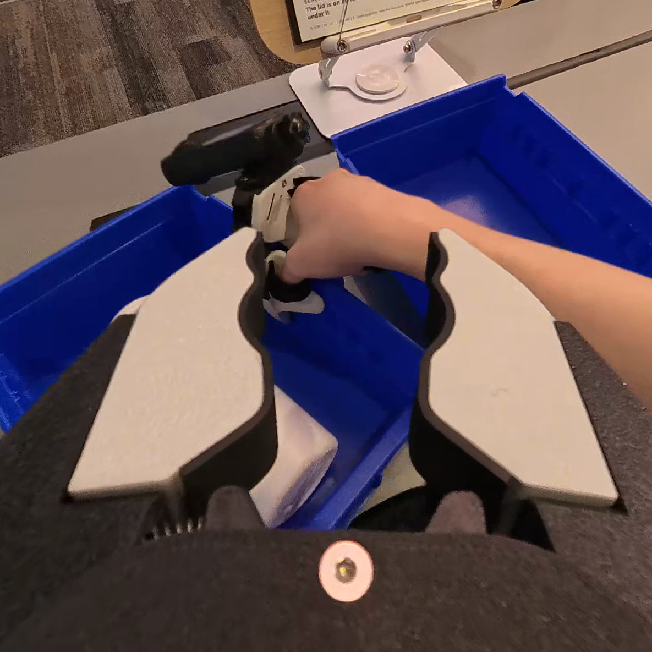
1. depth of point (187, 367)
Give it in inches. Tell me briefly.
Roughly 3.3 in from the viewpoint.
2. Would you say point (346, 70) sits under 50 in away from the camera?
Yes
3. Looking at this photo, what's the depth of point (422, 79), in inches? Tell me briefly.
About 23.0 in from the camera.
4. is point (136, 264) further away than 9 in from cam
Yes
